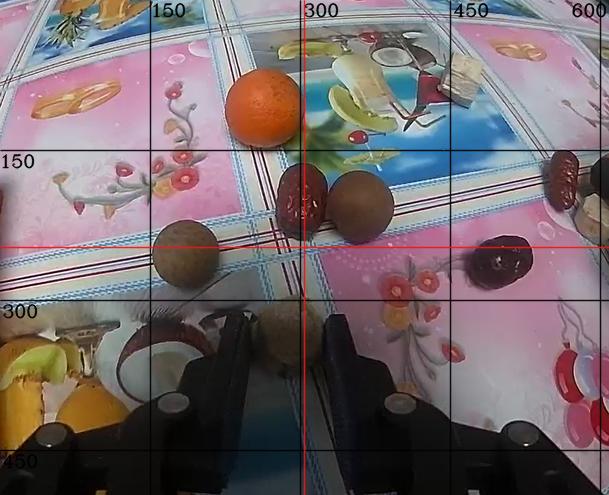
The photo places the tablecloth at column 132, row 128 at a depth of 17.8 centimetres.
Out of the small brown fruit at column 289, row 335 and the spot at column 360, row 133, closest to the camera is the small brown fruit at column 289, row 335.
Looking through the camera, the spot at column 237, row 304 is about 13.7 centimetres away.
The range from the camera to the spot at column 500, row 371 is 12.9 centimetres.
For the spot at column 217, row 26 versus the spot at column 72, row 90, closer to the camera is the spot at column 72, row 90.
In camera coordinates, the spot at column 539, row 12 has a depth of 29.1 centimetres.
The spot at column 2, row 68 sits 20.5 centimetres from the camera.
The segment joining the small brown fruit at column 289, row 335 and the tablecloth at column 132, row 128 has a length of 12.7 centimetres.
